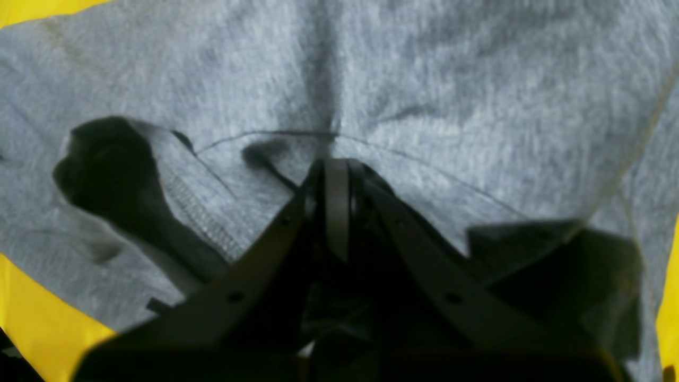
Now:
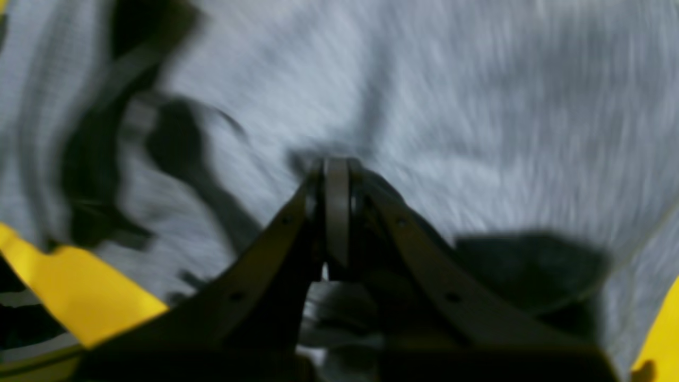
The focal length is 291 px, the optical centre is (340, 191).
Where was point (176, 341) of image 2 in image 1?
on the gripper
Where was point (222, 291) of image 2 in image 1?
on the gripper
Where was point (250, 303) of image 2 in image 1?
on the gripper
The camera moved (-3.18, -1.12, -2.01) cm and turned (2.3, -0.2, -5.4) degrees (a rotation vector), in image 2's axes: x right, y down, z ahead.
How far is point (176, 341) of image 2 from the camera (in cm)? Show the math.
In image 1: it moves with the camera, so can't triangulate
Depth ≈ 4.8 cm
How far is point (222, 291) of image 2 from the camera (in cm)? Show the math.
In image 1: it moves with the camera, so can't triangulate
Depth ≈ 6.0 cm
